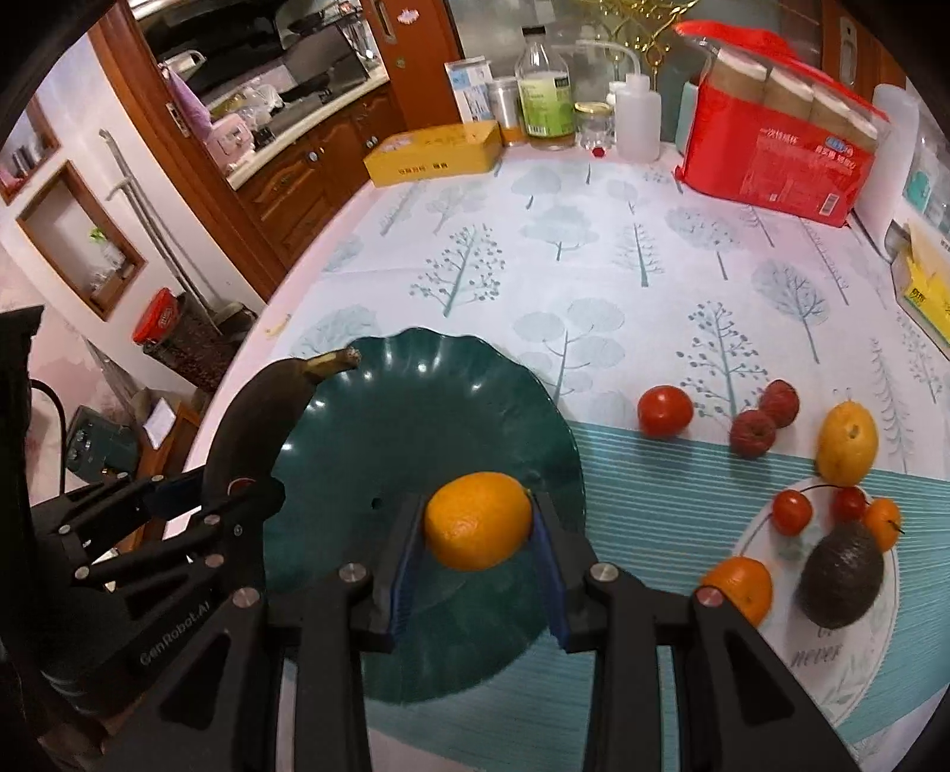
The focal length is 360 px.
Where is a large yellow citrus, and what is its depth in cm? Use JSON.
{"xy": [480, 515], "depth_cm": 10.3}
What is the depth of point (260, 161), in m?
0.85
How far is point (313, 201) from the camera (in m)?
1.16
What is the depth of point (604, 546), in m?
0.18
